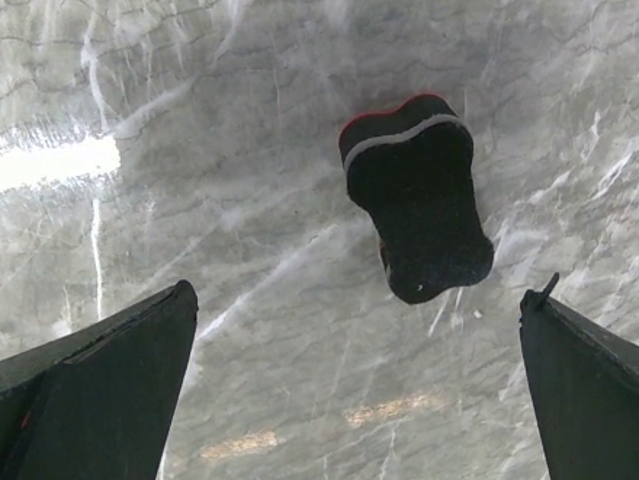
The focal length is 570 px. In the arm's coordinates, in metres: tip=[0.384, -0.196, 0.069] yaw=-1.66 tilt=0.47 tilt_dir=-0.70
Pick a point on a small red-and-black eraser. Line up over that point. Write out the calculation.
Small red-and-black eraser: at (414, 194)
Going straight down, the gripper lands at: (316, 207)
Gap right in the picture ~ 0.026 m
Gap up in the picture ~ 0.014 m
Picture right, in the arm's axes = (cos(yaw), sin(yaw)) = (cos(-1.66), sin(-1.66)) = (-0.089, -0.996)
Picture up, in the arm's axes = (-sin(yaw), cos(yaw)) = (0.996, -0.089)
Move = gap right * picture right + gap up * picture up = 0.026 * (-0.089, -0.996) + 0.014 * (0.996, -0.089) = (0.012, -0.027) m
Target = tip + move = (0.384, -0.196) + (0.012, -0.027) = (0.396, -0.223) m
Distance to move = sqrt(0.012**2 + (-0.027)**2) = 0.030 m
Lined up before moving (within 0.02 m)? 0.030 >= 0.02, so no
